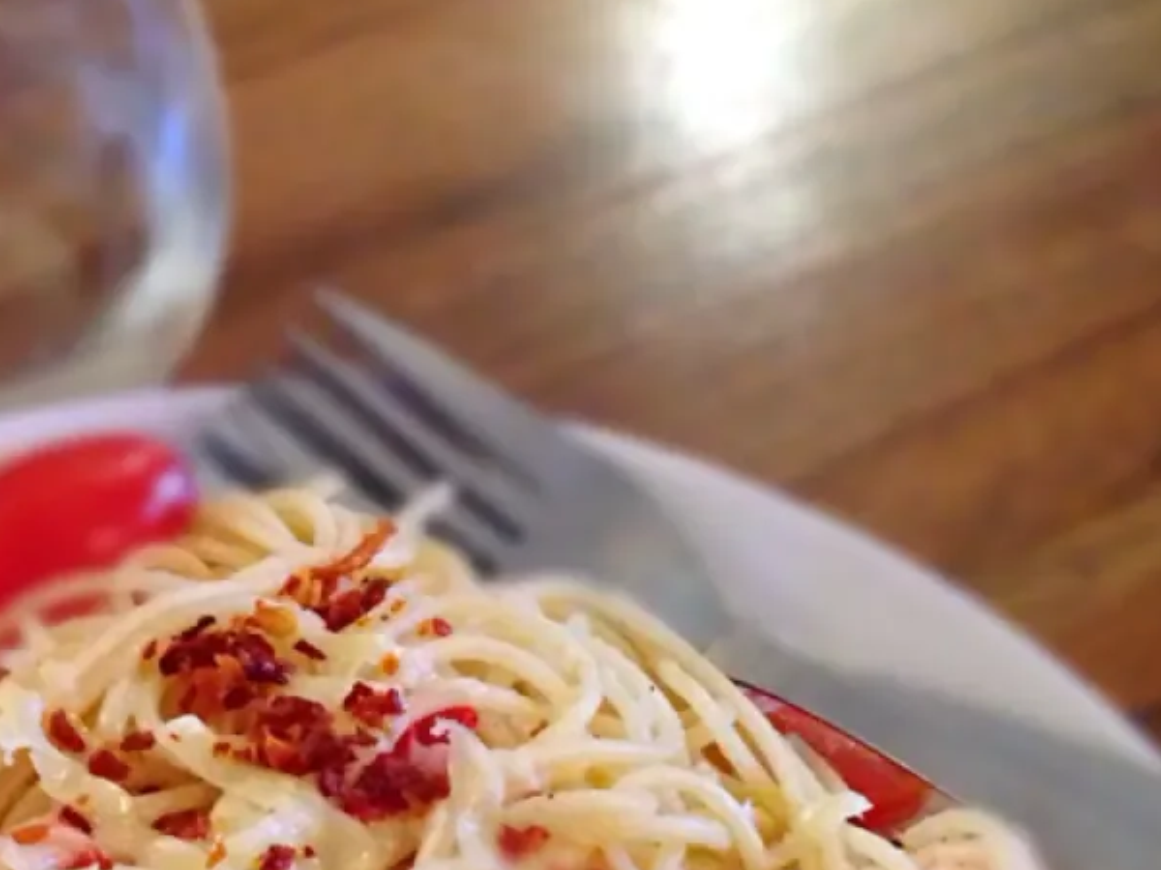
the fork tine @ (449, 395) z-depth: 477 millimeters
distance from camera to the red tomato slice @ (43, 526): 446 millimeters
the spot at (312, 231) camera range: 546 millimeters
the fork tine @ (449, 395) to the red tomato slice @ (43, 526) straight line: 62 millimeters
